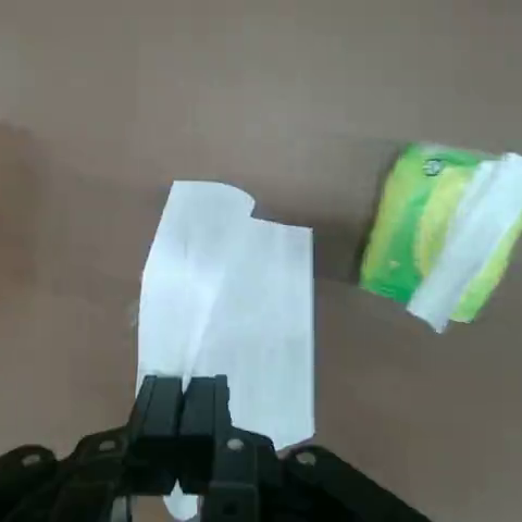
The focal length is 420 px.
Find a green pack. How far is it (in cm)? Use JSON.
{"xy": [430, 176], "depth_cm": 32.8}
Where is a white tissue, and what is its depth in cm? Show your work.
Position in the image: (505, 185)
Opposite edges: (451, 220), (494, 250)
Span in the image = √((494 - 451)² + (250 - 220)²) = 52 px
Actual span ≈ 3.8 cm
Depth = focal length × actual span / span in the image = 420 × 3.8 / 52 = 30.7 cm
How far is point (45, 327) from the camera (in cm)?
49.9
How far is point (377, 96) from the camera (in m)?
0.376
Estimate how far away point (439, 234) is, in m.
0.325
